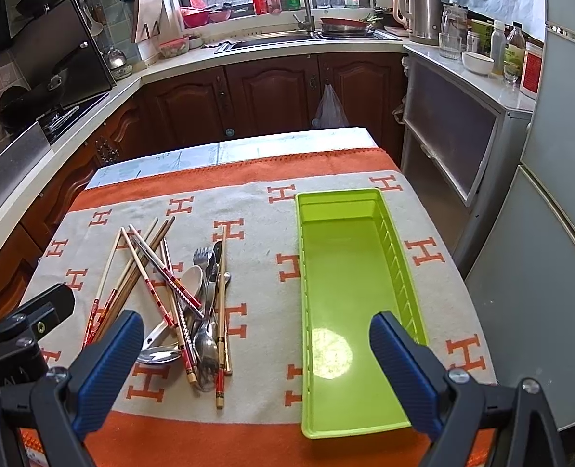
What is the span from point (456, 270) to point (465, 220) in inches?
22.14

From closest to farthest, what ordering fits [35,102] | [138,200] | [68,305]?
1. [68,305]
2. [138,200]
3. [35,102]

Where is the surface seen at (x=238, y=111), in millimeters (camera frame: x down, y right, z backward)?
(-500, -193, -1127)

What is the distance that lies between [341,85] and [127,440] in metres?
1.240

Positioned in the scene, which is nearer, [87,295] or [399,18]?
[87,295]

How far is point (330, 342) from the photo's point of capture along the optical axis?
11.56 inches

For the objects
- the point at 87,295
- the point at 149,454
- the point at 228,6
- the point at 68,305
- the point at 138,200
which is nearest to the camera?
the point at 68,305

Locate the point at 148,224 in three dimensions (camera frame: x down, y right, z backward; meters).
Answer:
(-0.015, -0.231, -0.452)

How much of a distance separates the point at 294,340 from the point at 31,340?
0.859 ft

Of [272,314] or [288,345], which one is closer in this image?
[288,345]

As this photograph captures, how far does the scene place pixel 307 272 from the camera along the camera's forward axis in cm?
35.9

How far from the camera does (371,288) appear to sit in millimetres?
334

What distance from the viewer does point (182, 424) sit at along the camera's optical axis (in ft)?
0.773

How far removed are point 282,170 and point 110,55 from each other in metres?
1.105

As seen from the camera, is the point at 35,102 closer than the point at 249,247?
No

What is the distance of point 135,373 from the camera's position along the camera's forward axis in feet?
0.900

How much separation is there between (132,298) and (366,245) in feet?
1.050

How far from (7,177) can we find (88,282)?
373mm

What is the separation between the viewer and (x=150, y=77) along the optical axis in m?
0.971

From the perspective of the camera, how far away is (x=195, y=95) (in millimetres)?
1056

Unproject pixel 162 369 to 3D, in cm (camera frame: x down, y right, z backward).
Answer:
(15.2, -13.5, -27.9)

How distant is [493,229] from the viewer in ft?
2.156

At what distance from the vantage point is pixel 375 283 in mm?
338
